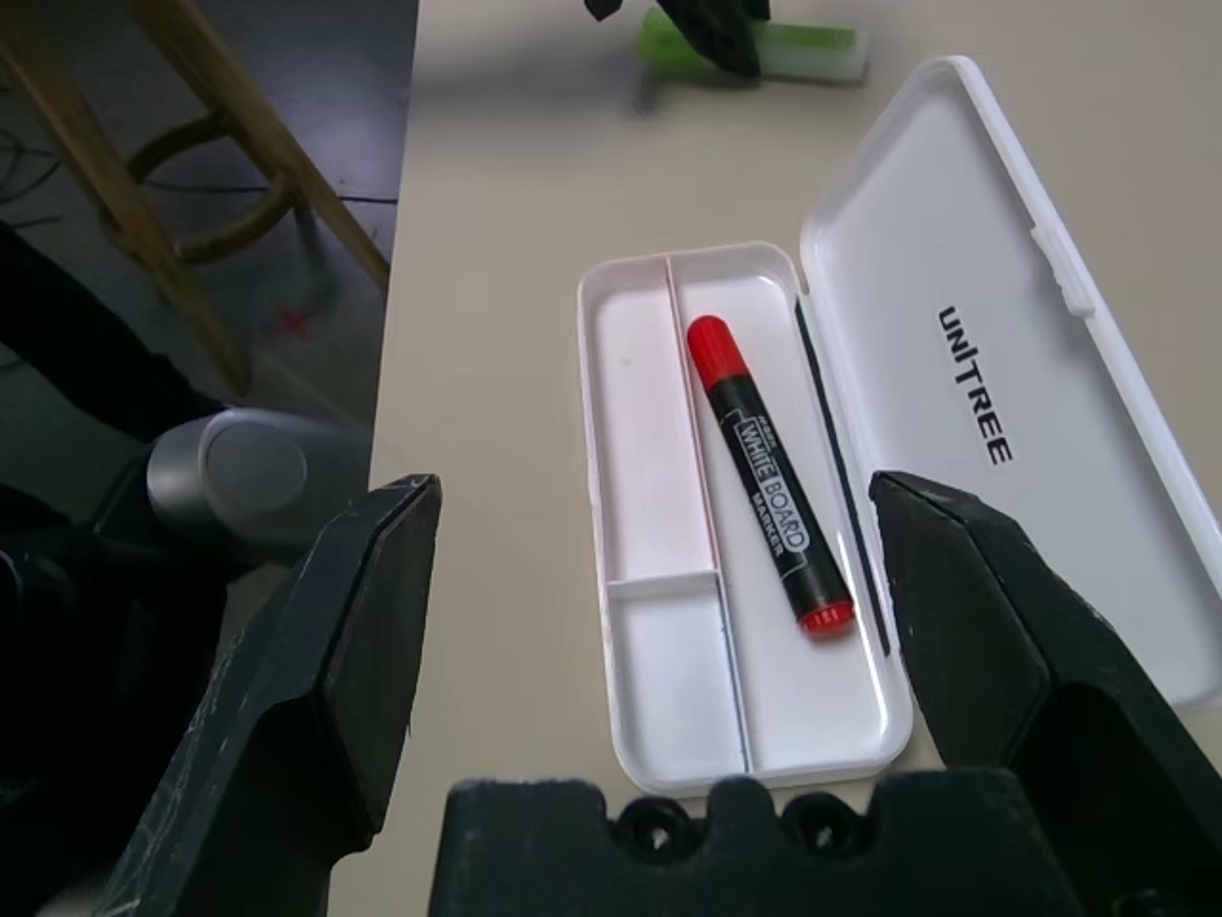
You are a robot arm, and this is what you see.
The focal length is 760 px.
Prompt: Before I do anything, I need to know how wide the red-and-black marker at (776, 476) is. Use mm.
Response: I'd put it at 16 mm.

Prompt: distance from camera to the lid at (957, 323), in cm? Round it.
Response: Roughly 22 cm from the viewpoint.

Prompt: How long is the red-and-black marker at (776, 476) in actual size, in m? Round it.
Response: Around 0.13 m, longest side.

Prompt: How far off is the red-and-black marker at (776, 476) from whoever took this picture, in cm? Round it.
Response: I'd say 25 cm.

